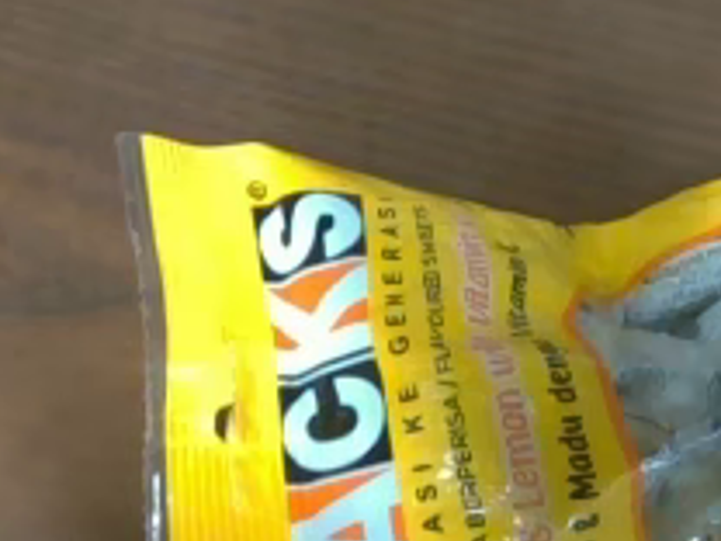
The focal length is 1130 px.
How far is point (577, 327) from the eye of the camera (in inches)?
7.94

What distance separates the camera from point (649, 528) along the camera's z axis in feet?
0.603

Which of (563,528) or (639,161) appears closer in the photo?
(563,528)

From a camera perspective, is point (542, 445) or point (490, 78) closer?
point (542, 445)

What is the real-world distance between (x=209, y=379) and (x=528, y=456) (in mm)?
52

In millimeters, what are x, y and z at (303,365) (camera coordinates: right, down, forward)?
(-10, 16, 185)

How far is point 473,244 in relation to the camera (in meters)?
0.203

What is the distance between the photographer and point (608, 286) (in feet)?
0.709

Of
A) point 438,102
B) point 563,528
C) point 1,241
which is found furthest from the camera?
point 438,102

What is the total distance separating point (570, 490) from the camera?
18.0 cm

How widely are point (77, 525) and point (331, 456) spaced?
2.09 inches

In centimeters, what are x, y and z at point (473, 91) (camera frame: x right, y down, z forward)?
(2.3, -3.9, 25.7)

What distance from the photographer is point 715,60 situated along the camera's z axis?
0.273 m

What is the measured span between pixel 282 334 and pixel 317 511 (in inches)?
1.19

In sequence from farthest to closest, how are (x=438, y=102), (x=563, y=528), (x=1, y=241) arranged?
(x=438, y=102), (x=1, y=241), (x=563, y=528)

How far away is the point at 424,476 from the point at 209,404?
3.6 cm

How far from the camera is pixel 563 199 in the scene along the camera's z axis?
0.817ft

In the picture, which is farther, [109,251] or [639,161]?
[639,161]

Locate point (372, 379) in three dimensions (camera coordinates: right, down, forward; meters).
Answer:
(0.001, 0.018, 0.184)

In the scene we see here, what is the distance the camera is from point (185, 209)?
0.645ft

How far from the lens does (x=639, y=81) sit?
266 millimetres

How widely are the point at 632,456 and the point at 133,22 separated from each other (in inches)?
5.51
